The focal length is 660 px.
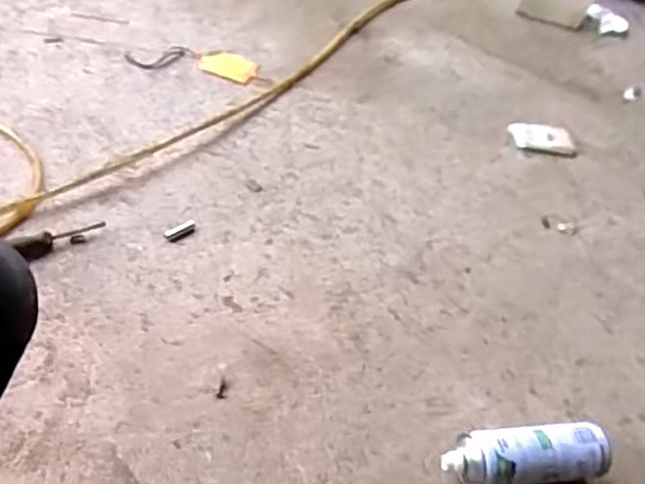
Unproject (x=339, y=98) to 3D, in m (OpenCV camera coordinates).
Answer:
(0.025, -0.255, 1.240)

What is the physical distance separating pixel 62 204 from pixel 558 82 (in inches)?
38.99

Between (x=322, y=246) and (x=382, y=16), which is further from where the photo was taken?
(x=382, y=16)

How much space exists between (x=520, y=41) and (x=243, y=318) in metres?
0.910

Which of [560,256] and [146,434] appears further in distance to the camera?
[560,256]

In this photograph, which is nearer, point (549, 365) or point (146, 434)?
point (146, 434)

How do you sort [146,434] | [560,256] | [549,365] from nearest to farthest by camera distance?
1. [146,434]
2. [549,365]
3. [560,256]

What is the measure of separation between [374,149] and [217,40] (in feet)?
1.388

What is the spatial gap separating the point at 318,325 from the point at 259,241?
168 mm

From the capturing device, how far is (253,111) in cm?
117.4

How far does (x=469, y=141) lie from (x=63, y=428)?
2.746 ft

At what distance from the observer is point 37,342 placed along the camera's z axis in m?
0.777

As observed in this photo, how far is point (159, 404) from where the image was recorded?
0.759 metres

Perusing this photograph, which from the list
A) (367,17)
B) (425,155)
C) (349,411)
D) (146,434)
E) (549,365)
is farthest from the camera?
(367,17)

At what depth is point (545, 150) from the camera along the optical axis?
121.8 centimetres

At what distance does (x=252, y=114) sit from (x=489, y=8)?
626mm

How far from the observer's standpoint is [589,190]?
1162mm

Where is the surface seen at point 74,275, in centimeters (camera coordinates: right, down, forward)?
(-34.0, 4.4, 86.1)

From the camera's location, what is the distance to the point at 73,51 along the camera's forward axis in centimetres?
122.9

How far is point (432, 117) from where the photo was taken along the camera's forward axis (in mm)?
1248

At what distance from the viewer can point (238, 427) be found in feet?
2.496

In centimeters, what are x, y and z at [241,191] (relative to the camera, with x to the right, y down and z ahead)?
(-13.0, -7.8, 103.9)

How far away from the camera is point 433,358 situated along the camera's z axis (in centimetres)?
87.8
